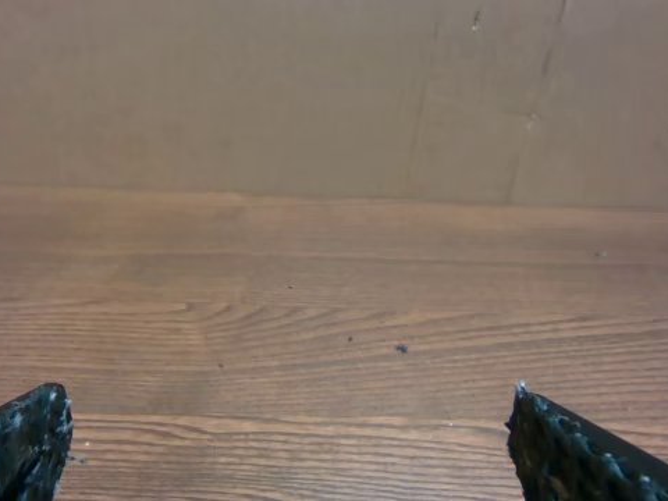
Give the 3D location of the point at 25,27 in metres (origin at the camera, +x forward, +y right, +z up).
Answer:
(0.501, -0.363, 0.264)

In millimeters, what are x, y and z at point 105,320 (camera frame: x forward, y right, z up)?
(362, -191, -59)

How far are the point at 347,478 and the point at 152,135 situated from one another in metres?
0.485

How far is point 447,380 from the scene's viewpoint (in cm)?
34.4

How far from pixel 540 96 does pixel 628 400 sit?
0.397 meters

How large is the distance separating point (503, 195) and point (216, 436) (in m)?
0.525

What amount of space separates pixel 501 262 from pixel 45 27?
1.938ft

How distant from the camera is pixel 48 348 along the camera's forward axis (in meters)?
0.329

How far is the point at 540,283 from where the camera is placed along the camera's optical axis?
0.478 metres

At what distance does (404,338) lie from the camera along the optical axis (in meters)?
0.380

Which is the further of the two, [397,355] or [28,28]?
[28,28]

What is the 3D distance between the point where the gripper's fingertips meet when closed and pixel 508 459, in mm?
247

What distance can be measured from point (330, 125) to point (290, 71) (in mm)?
84

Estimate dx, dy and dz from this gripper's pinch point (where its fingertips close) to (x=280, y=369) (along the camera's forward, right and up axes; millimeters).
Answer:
(241, -32, -55)

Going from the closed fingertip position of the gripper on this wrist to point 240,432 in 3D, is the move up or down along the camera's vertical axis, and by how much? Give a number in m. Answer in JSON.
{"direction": "down", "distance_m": 0.082}

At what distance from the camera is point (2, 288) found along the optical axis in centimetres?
38.6

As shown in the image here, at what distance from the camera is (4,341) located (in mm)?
330

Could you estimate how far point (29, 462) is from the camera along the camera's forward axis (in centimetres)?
7.7

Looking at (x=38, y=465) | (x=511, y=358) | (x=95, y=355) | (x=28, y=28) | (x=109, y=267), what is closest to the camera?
(x=38, y=465)

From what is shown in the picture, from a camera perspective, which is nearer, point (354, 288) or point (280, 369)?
point (280, 369)

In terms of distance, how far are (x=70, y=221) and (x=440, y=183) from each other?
0.478 m

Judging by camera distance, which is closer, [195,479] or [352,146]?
[195,479]

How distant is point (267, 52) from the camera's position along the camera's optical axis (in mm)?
539

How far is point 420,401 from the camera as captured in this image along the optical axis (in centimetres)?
32.3

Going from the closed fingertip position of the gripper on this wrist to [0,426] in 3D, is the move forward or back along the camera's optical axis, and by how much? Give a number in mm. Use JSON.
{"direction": "back", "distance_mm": 27}

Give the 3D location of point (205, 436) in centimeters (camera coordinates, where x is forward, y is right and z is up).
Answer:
(28.0, -8.2, -11.8)

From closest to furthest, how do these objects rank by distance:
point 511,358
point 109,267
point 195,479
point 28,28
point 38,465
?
point 38,465, point 195,479, point 511,358, point 109,267, point 28,28
